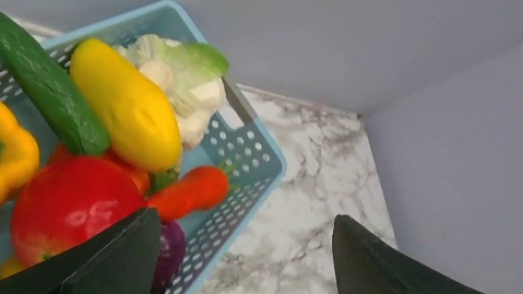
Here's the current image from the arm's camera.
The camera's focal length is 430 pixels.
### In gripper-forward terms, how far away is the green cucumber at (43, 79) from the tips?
141 millimetres

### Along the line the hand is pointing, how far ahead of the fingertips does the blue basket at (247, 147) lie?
235 millimetres

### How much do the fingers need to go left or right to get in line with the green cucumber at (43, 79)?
Left by 135 millimetres

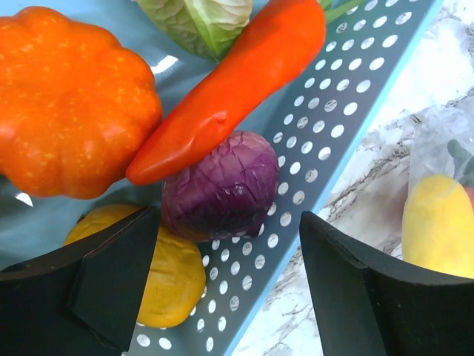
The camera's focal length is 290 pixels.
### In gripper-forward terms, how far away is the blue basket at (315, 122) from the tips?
67 millimetres

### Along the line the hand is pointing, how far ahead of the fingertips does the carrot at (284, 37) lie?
71 millimetres

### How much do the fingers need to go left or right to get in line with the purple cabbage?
Left by 3 millimetres

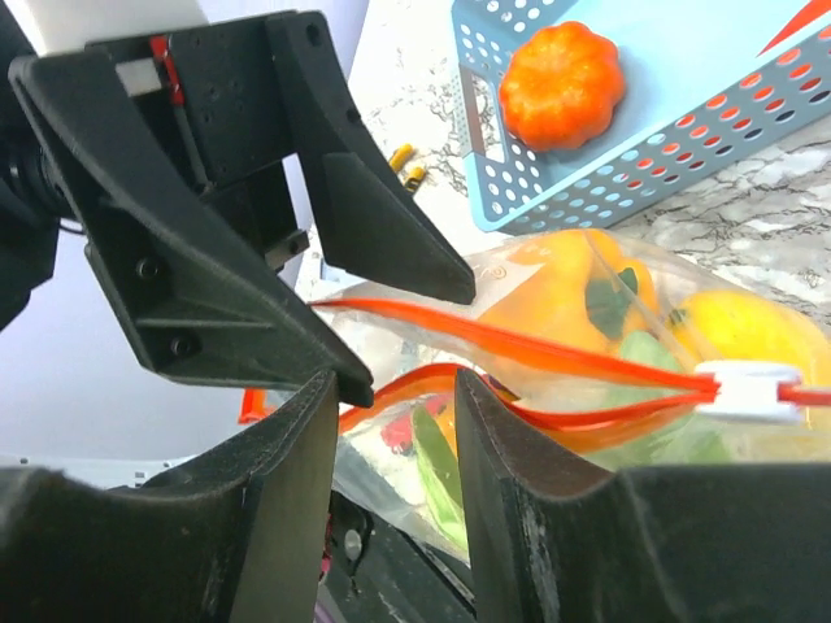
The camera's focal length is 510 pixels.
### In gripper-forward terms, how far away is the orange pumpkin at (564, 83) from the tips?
243 millimetres

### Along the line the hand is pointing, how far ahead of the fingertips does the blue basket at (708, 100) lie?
139 millimetres

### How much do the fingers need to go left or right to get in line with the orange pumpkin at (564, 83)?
Right by 102 millimetres

